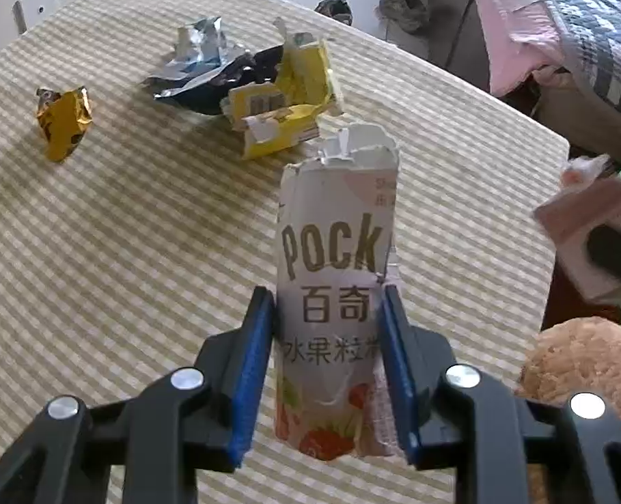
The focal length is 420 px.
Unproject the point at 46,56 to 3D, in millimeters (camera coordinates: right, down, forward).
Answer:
(-255, -174, 310)

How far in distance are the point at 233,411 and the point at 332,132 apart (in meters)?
0.27

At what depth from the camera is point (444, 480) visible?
0.693ft

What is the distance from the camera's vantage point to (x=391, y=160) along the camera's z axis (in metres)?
0.12

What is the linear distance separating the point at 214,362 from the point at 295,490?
0.15 m

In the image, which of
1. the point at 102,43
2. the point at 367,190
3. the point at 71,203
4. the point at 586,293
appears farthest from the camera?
the point at 102,43

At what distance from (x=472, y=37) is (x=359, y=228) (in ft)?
2.49

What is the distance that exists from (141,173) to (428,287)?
20.8 centimetres

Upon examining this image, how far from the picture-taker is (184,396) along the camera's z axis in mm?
78

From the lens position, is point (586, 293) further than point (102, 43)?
No

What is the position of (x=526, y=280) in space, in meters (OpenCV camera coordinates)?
(0.156, 0.025, 0.278)

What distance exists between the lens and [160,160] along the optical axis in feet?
0.92

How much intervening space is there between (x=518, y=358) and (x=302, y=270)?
207mm

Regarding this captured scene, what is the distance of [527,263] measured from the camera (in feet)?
0.93

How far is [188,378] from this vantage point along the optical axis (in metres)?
0.08

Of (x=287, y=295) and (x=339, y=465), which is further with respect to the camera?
(x=339, y=465)

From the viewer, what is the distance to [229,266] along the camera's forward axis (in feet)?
0.83

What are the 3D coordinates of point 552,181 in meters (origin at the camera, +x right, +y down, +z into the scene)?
(0.215, -0.057, 0.326)

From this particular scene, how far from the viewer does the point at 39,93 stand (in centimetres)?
25.7

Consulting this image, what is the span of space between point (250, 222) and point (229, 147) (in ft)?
0.21

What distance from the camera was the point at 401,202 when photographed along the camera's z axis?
0.958ft

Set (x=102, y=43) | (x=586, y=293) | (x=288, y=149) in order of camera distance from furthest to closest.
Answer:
(x=102, y=43)
(x=288, y=149)
(x=586, y=293)
